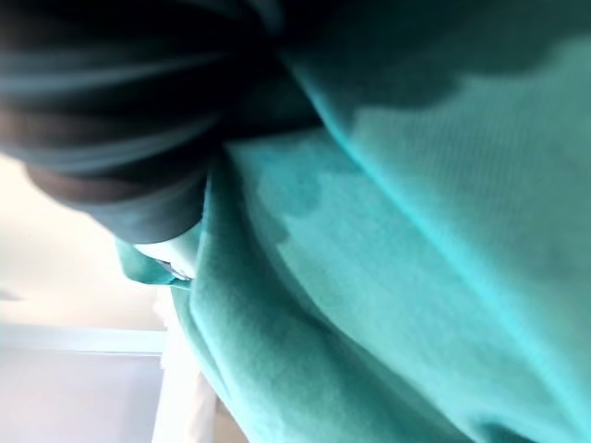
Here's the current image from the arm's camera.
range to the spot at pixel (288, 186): 7.1 cm
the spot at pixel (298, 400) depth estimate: 7.3 cm
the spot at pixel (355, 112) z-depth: 6.2 cm
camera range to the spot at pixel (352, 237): 6.7 cm
